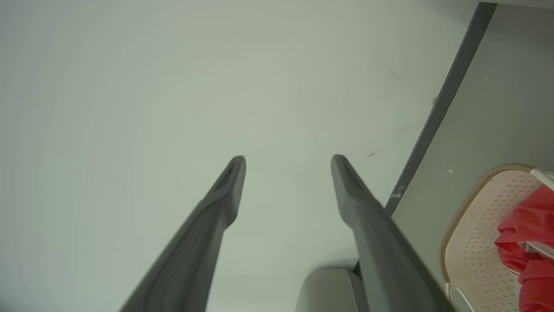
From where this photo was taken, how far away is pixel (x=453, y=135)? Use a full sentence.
Measured from the camera, pixel (x=453, y=135) is 577mm away.

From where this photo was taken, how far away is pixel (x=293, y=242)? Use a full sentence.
Measured from the camera, pixel (x=293, y=242) is 1006mm away.

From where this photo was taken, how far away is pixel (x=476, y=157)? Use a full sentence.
Measured from the camera, pixel (x=476, y=157) is 509mm away.

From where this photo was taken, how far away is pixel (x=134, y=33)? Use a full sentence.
Measured from the camera, pixel (x=134, y=33) is 437mm away.

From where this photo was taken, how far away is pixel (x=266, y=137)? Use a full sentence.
Measured from the camera, pixel (x=266, y=137) is 628mm away.

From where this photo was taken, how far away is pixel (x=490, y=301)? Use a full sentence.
Measured from the camera, pixel (x=490, y=301) is 377mm away.

